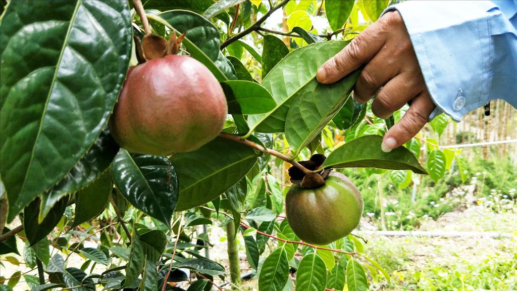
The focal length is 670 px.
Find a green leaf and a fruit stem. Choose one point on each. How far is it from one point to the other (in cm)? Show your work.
Green leaf: at (372, 156), depth ~ 60.3 cm
Fruit stem: at (264, 150), depth ~ 54.9 cm
Offset in the image plane ~ 9.7 cm
Depth offset = 60.3 - 54.9 = 5.4 cm
Total distance = sqrt(offset in the image plane**2 + depth offset**2) = sqrt(9.7**2 + 5.4**2) = 11.1 cm
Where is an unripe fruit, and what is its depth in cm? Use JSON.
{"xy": [168, 106], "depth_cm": 41.8}
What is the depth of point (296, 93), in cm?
59.3
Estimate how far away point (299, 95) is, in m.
0.588
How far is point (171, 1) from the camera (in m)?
0.601
